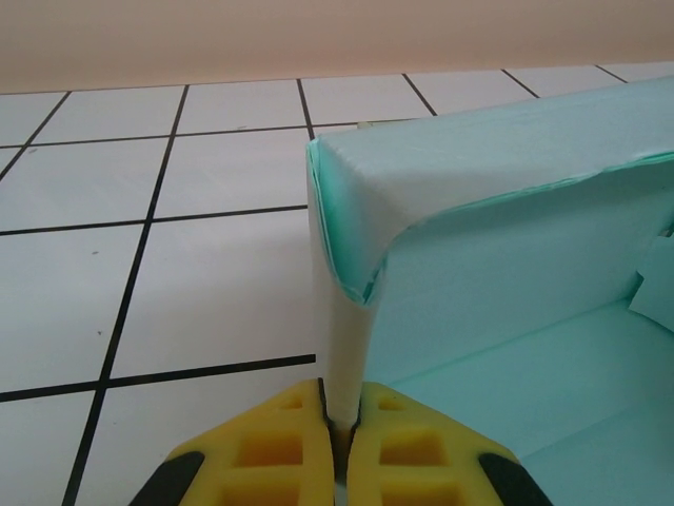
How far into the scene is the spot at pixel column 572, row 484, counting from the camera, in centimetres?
12.8
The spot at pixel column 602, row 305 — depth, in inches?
7.0
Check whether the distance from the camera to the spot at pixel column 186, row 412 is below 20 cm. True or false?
true
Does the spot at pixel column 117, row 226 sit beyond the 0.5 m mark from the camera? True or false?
false
